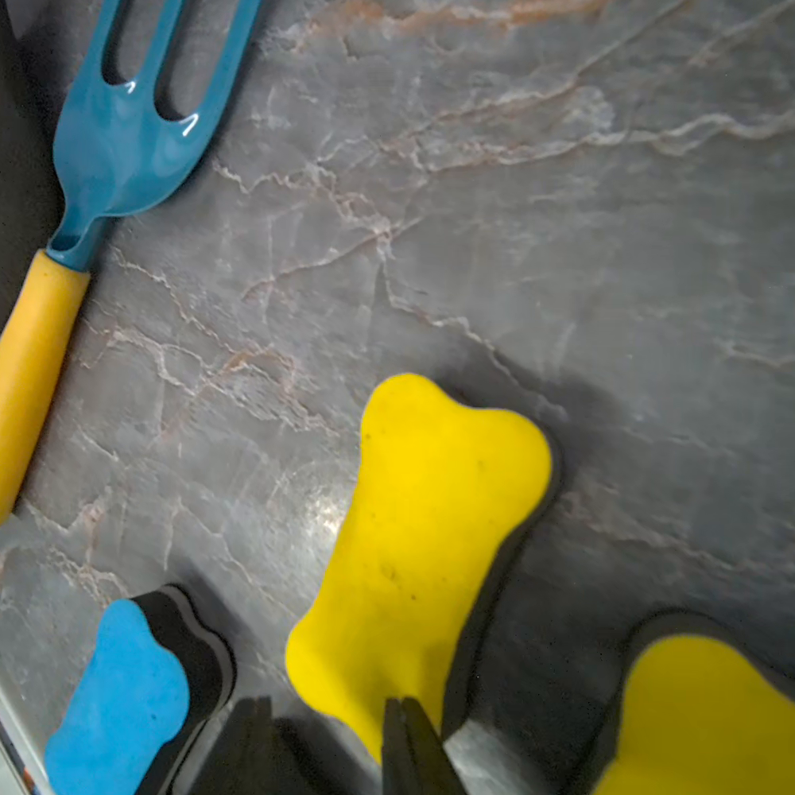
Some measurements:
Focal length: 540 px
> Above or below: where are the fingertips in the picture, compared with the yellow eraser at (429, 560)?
In the picture, the fingertips are below the yellow eraser at (429, 560).
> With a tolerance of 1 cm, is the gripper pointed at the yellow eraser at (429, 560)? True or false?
False.
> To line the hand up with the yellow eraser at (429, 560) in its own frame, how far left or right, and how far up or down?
Move 2.0 cm to the right and 2.3 cm up.
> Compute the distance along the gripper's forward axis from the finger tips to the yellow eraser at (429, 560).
It's 1.6 cm.
